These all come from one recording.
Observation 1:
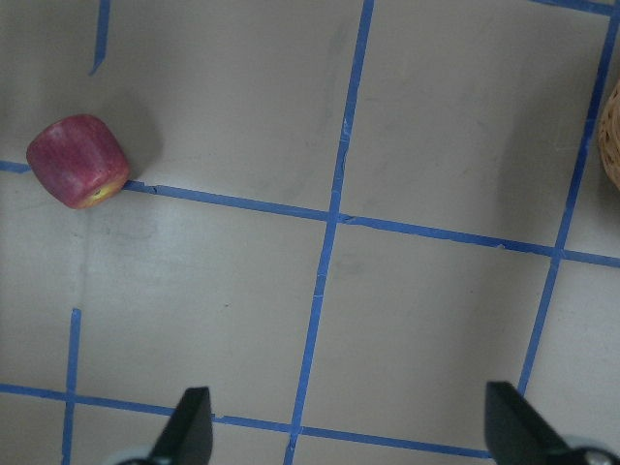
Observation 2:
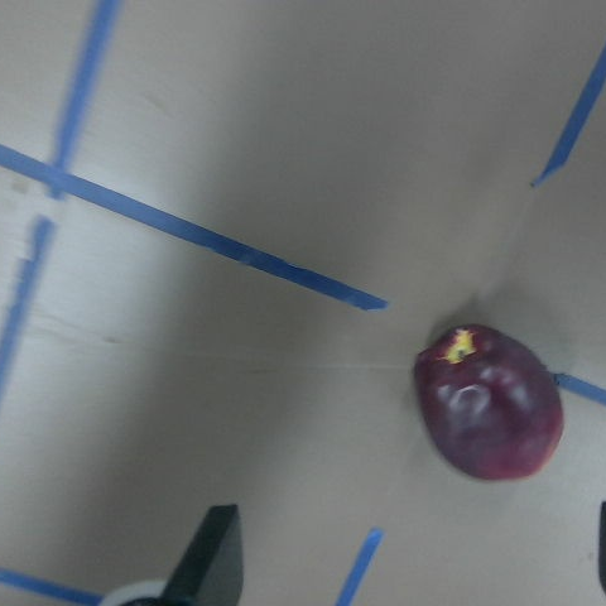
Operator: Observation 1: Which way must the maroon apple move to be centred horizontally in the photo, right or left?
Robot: right
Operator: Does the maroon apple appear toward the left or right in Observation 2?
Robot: right
